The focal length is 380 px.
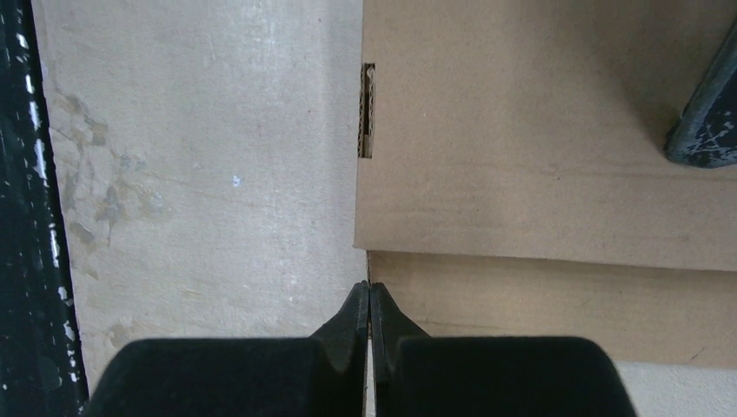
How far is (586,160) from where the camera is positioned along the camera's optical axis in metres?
0.116

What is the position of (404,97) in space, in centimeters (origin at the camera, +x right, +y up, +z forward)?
(0.9, 3.6, 11.8)

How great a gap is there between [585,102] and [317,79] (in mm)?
110

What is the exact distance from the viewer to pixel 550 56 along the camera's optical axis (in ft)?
0.373

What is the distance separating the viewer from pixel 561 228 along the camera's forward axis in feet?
0.388

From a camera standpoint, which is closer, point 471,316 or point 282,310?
point 471,316

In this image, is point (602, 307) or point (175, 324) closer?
point (602, 307)

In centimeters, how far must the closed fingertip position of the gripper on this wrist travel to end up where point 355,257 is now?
3.3

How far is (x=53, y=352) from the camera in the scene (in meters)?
0.201

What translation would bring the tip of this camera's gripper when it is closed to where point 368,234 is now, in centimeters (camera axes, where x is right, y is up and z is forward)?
(-0.1, 1.9, -2.3)

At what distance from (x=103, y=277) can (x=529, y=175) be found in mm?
211

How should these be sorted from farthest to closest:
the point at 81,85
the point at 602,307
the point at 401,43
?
1. the point at 81,85
2. the point at 602,307
3. the point at 401,43

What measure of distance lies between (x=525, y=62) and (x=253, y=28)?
12.3 centimetres

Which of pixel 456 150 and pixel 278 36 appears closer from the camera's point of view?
pixel 456 150

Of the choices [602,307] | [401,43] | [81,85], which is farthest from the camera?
[81,85]

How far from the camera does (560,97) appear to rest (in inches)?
4.51

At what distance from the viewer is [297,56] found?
0.561 feet

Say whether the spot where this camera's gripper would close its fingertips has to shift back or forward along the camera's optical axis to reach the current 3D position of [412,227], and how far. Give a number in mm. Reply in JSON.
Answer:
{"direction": "back", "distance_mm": 25}

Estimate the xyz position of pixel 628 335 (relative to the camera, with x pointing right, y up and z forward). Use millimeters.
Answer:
(111, -54, 164)

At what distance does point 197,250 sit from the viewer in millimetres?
188

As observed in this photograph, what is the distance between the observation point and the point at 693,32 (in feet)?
0.361

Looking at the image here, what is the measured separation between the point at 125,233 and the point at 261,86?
0.338 feet

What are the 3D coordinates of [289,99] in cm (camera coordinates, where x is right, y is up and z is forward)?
(-4.0, 5.3, 17.4)

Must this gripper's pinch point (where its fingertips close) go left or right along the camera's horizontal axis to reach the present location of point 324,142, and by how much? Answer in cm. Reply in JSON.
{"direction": "left", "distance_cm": 2.2}

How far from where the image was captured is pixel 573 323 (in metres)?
0.164

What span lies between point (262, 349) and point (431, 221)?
9.3 centimetres

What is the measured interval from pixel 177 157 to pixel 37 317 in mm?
119
